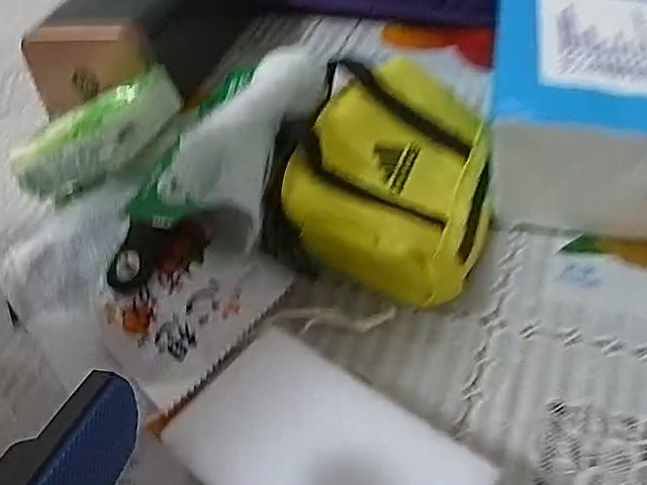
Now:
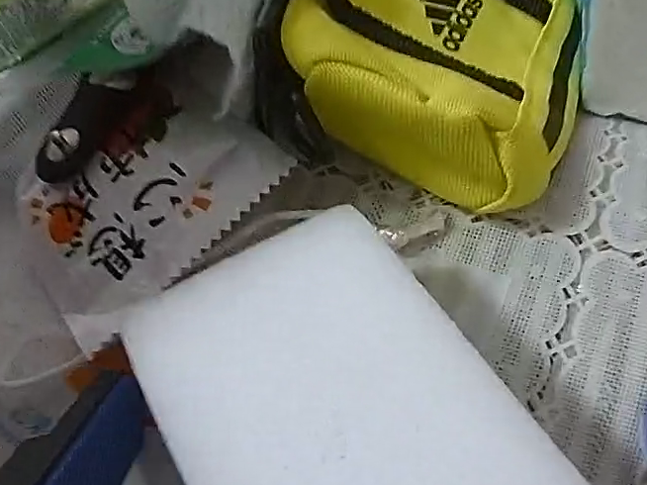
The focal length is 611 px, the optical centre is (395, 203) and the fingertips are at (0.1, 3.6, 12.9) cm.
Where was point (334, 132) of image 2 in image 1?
[319, 258]
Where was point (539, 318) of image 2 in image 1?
[459, 374]
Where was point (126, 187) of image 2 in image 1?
[179, 296]
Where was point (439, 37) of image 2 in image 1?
[388, 182]
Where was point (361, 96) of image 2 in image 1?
[336, 239]
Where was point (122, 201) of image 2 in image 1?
[177, 306]
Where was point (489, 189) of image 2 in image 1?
[421, 294]
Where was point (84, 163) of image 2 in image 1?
[146, 280]
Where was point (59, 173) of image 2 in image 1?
[127, 286]
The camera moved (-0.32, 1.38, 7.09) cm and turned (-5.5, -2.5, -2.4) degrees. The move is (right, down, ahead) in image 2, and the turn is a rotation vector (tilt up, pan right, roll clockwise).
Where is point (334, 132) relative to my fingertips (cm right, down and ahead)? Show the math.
Same point in image 1: (319, 258)
Lens distortion: small
Corrected for the turn = (319, 258) rotated by (5.5, 2.5, 2.4) degrees = (345, 196)
Disparity in y = 196 - 132 = 64 px
Pixels from centre = 196 - 203 = -7 px
Depth = (focal length * move down - pixels from centre * move ahead) / disparity = (611 * 1.38 - (-7) * 7.09) / 64 = (843.18 - (-49.63)) / 64 = 892.81 / 64 = 14.0 cm
Right of the camera = (x - centre x) * depth / focal length = (334 - 395) * 14.0 / 611 = -1.4 cm
Down from the camera = (y - centre y) * depth / focal length = (132 - 203) * 14.0 / 611 = -1.6 cm
Offset = (right, down, depth) - fingertips = (-1.4, -1.6, 14.0) - (0.1, 3.6, 12.9) = (-1.5, -5.2, 1.1) cm
Between the fingers? no
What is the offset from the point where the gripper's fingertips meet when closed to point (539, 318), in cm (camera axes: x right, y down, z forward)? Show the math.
Same point in image 1: (459, 374)
Lens distortion: small
Corrected for the turn = (459, 374) rotated by (5.5, 2.5, 2.4) degrees = (478, 316)
Disparity in x = 478 - 539 = -61 px
Pixels from centre = 478 - 395 = 83 px
Depth = (focal length * move right - pixels from centre * move ahead) / disparity = (611 * (-0.32) - 83 * 7.09) / (-61) = (-195.52 - 588.47) / (-61) = -783.99 / (-61) = 12.9 cm
Right of the camera = (x - centre x) * depth / focal length = (539 - 395) * 12.9 / 611 = 3.0 cm
Down from the camera = (y - centre y) * depth / focal length = (318 - 203) * 12.9 / 611 = 2.4 cm
Offset = (right, down, depth) - fingertips = (3.0, 2.4, 12.9) - (0.1, 3.6, 12.9) = (2.9, -1.2, 0.0) cm
Between the fingers? maybe
